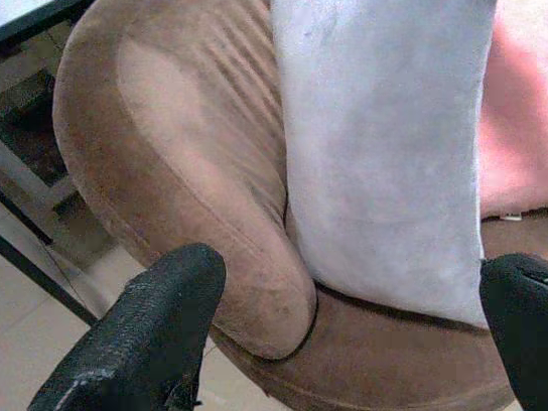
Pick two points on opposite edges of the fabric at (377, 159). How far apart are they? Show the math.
Physical size: about 19.3 cm
Edges: (287, 159), (476, 159)
Size in pixels = 476 - 287 = 189 px
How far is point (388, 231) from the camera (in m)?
0.412
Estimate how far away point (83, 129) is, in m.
0.423
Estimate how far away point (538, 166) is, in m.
0.485
